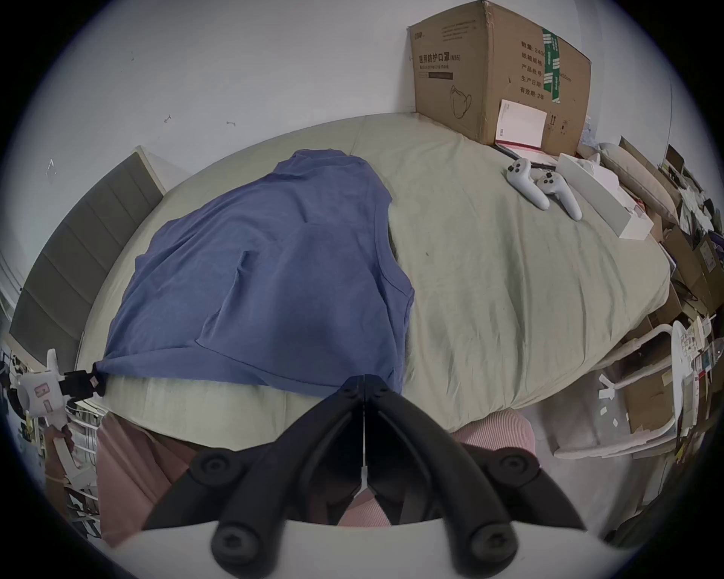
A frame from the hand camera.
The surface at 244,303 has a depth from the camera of 22 centimetres.
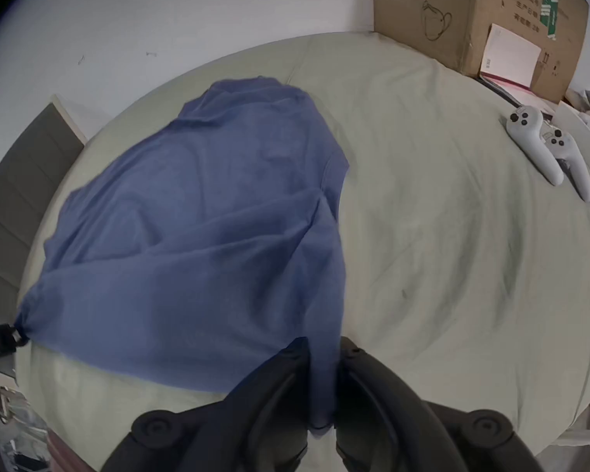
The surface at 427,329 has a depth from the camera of 11 centimetres.
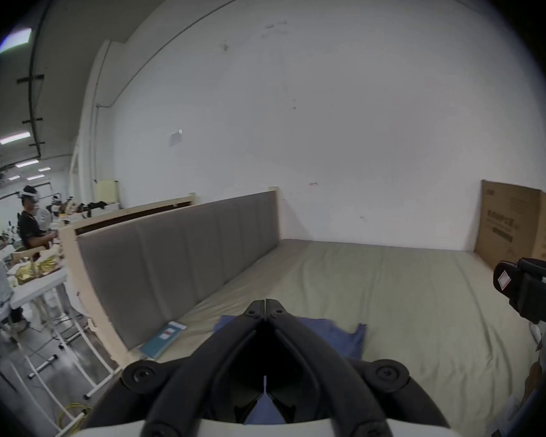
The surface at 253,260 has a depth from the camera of 93 centimetres.
